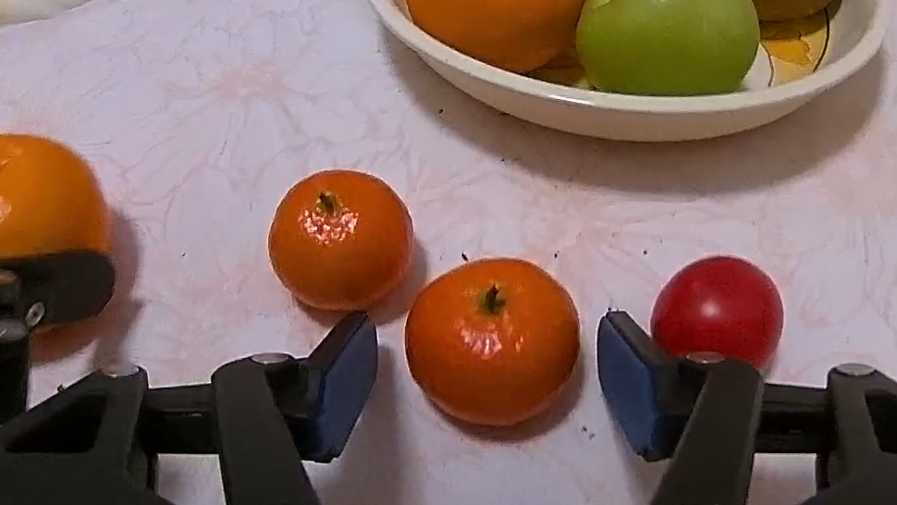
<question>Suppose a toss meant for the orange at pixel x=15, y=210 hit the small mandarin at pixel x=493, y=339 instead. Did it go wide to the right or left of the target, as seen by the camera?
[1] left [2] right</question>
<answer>[2]</answer>
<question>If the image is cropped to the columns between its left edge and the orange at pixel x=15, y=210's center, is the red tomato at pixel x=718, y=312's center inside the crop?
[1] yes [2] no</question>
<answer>[2]</answer>
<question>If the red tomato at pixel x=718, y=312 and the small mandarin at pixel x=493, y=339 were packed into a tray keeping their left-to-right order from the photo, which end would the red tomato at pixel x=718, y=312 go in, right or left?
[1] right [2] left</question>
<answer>[1]</answer>
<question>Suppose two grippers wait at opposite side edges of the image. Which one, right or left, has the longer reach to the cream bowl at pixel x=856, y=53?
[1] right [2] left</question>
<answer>[2]</answer>
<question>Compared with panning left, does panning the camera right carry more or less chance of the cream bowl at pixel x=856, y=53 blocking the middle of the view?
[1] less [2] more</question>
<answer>[2]</answer>
